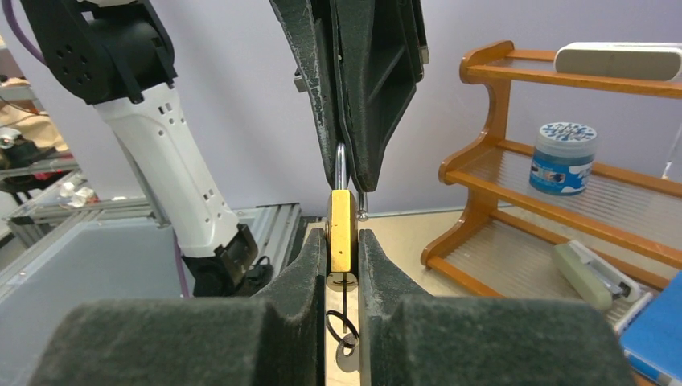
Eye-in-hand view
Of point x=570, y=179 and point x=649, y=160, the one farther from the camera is point x=649, y=160.
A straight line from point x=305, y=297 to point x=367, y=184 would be 80 millimeters long.
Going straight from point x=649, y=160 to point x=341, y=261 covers 829 millimeters.
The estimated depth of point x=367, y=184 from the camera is 147 millimeters.
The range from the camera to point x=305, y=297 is 75 millimeters.
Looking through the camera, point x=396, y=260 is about 589 millimeters away.
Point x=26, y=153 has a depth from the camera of 1313 millimeters.
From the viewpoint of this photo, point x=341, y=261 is 103 millimeters away.
